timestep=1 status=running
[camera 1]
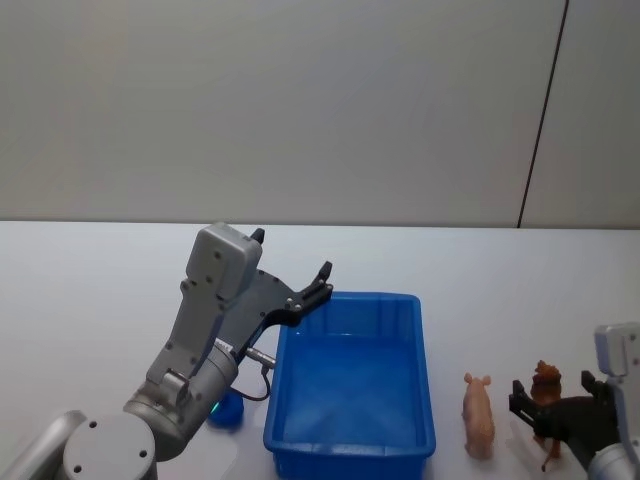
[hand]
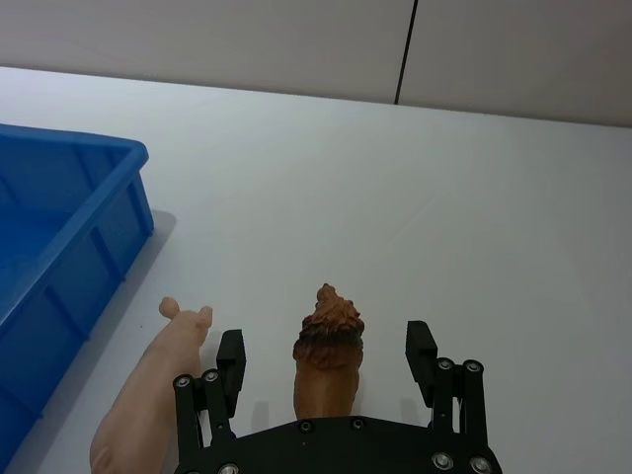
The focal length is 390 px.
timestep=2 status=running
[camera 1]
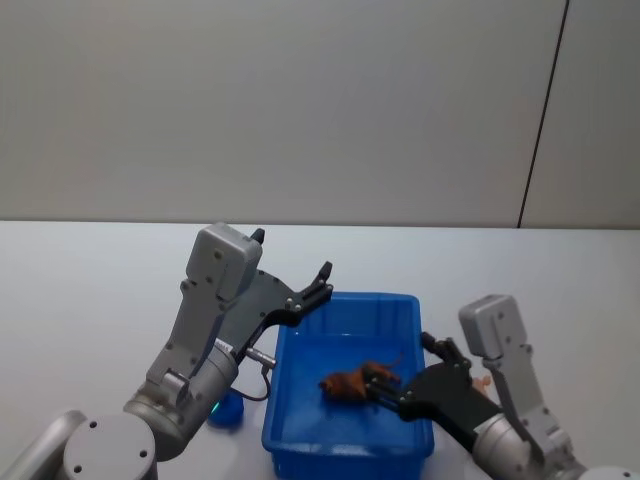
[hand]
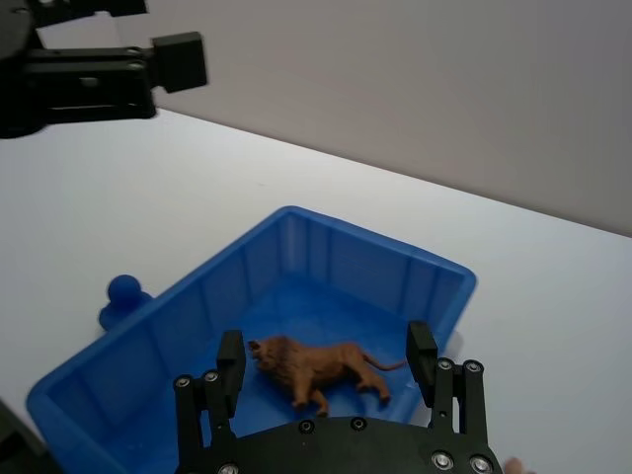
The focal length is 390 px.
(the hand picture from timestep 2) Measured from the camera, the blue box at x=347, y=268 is thirty-five centimetres away.
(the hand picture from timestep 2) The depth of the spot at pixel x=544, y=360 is thirty-one centimetres.
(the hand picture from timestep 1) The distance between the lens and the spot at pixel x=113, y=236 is twenty-five centimetres.
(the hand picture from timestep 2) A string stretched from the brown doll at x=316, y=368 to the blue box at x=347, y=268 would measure ten centimetres.
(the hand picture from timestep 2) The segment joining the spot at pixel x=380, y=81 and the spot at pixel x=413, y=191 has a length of fifteen centimetres.
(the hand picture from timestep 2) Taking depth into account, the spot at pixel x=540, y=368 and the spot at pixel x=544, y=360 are one centimetre apart.
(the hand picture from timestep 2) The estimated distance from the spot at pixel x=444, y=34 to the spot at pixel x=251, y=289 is thirty-seven centimetres.
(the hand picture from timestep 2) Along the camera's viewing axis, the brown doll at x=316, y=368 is twenty-seven centimetres out.
